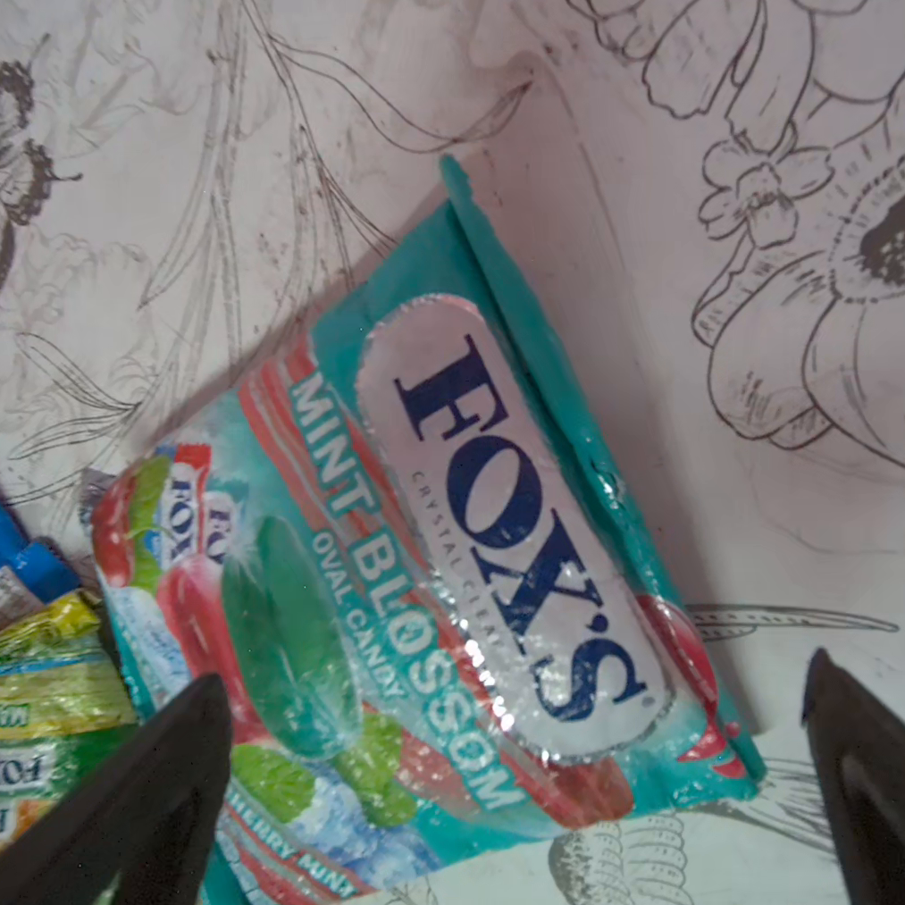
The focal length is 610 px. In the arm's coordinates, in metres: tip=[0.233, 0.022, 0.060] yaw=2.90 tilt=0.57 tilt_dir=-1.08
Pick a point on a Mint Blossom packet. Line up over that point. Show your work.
Mint Blossom packet: pixel (462, 546)
Going straight down, the gripper lands at: (562, 630)
Offset right in the image ≈ -0.020 m
Offset up in the image ≈ 0.015 m
Image right, in the arm's axes = (cos(yaw), sin(yaw)) = (cos(2.90), sin(2.90)) = (-0.971, 0.239)
Image up, in the arm's axes = (-sin(yaw), cos(yaw)) = (-0.239, -0.971)
Move = offset right × image right + offset up × image up = -0.020 × (-0.971, 0.239) + 0.015 × (-0.239, -0.971) = (0.016, -0.019) m
New position = tip + move = (0.233, 0.022) + (0.016, -0.019) = (0.249, 0.003) m
Length of the move = √(0.016² + (-0.019)²) = 0.025 m
Lined up already (within 0.02 m)? 0.025 ≥ 0.02, so no
